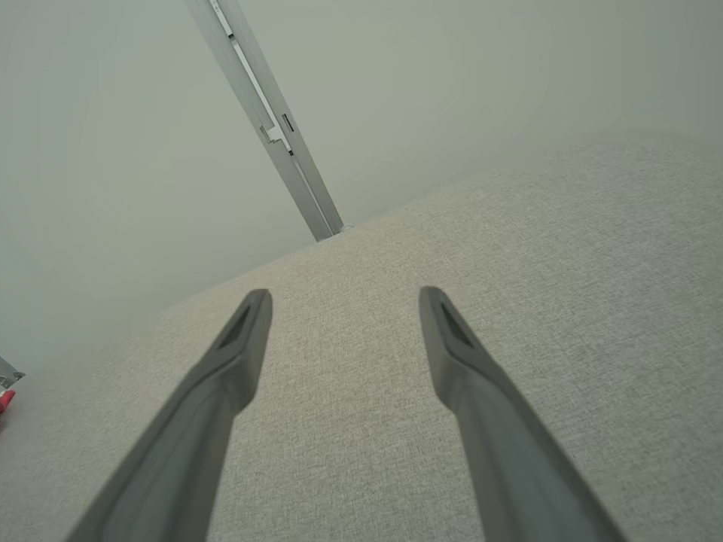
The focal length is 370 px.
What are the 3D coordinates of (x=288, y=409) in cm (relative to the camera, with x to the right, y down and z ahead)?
(-5.4, 10.3, 27.3)

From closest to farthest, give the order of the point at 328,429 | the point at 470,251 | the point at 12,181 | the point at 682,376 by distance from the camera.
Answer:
the point at 682,376 < the point at 328,429 < the point at 470,251 < the point at 12,181

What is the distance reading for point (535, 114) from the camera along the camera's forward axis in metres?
0.710

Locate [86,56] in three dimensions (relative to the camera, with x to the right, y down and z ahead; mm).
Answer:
(-466, -364, 575)

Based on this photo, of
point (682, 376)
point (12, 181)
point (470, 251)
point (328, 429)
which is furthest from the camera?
point (12, 181)

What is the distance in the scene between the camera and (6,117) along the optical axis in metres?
0.602

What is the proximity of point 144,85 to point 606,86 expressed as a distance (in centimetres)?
82.8

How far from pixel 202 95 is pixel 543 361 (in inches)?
26.23

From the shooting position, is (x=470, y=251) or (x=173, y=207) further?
(x=173, y=207)

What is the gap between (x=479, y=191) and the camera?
1.439 feet

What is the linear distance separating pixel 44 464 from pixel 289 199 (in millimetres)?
559

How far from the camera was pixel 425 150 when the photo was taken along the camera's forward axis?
72.5 cm

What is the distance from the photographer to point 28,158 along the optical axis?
25.27 inches

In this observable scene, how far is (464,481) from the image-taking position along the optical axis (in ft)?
0.655

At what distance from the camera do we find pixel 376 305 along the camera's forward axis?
1.088ft

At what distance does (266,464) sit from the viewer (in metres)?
0.242

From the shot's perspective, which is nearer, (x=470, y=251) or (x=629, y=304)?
(x=629, y=304)

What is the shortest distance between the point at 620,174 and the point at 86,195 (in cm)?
85.9

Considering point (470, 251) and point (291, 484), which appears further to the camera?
point (470, 251)

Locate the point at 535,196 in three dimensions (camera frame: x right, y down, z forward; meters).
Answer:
(0.173, -0.075, 0.385)

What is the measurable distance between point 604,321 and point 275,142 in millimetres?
609

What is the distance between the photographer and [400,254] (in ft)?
1.266

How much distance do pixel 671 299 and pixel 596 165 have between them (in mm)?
200
